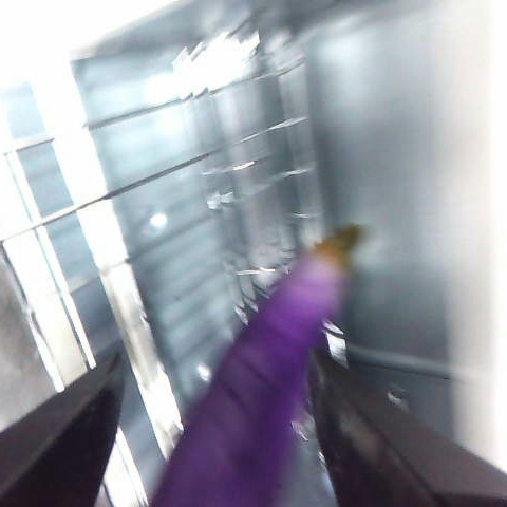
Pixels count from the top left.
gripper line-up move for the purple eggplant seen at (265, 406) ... Right by 1.8 cm and down by 4.6 cm
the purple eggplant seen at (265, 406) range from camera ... 17.9 cm
